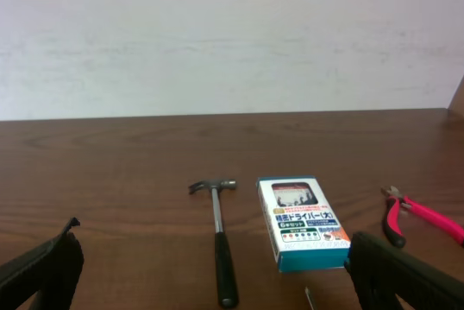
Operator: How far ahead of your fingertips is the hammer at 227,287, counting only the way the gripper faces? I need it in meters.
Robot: 0.109
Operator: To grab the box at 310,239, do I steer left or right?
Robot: right
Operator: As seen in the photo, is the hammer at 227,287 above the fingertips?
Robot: no
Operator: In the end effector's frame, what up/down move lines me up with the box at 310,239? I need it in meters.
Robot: down by 0.127
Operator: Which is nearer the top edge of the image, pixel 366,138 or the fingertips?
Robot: pixel 366,138
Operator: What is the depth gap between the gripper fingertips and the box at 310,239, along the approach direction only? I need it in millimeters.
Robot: 151
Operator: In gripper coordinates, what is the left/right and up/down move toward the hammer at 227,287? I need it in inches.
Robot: right by 0.5, down by 5.7
